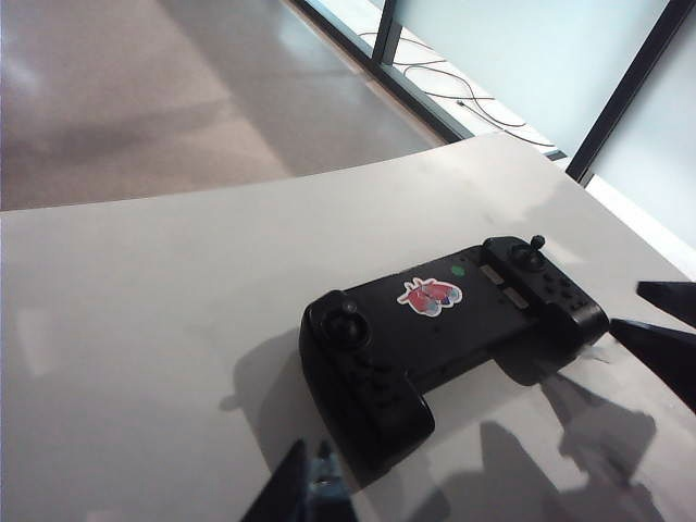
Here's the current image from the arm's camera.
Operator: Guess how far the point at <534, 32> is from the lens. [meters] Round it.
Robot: 1.55 m
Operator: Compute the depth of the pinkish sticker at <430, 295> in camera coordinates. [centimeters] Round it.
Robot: 35 cm
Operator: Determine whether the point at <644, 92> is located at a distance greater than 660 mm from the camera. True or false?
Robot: True
